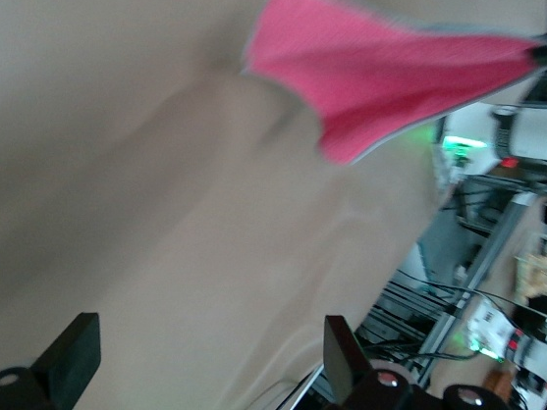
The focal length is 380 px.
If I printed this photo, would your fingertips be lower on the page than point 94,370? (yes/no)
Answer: No.
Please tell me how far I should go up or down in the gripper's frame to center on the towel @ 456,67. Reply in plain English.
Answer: The up/down offset of the towel @ 456,67 from the tool axis, in the tool frame, is 5.7 in up.
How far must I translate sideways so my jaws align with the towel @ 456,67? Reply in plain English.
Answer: In the left-right direction, the towel @ 456,67 is displaced from the claw by 7.9 in right.
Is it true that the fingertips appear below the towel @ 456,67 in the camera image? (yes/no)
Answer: Yes.
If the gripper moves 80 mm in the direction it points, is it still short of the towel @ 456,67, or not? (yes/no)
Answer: Yes.
